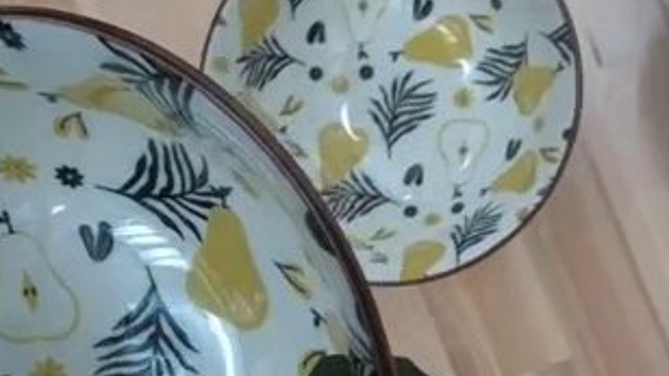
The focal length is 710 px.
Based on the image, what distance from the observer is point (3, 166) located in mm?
129

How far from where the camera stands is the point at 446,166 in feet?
0.844

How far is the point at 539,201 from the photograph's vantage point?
218 millimetres

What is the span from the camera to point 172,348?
135 millimetres

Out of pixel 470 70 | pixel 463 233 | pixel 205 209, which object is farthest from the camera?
pixel 470 70

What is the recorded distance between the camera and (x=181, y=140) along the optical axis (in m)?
0.124

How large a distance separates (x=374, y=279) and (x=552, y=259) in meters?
0.080

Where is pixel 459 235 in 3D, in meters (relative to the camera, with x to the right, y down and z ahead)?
(0.041, 0.016, 0.233)

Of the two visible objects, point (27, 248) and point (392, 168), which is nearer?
point (27, 248)

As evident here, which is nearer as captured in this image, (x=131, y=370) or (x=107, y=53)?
(x=107, y=53)

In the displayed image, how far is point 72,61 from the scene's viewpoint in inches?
4.40

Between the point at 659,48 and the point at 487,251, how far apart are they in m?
0.106

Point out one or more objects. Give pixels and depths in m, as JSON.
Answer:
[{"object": "mini bowl", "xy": [35, 320], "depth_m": 0.137}]

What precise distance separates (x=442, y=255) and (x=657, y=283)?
92 mm

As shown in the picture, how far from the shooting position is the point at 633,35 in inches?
10.37

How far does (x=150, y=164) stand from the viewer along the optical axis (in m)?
0.128

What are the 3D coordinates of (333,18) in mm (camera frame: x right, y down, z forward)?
(-1, -60, 259)

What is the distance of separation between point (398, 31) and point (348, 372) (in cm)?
18.4
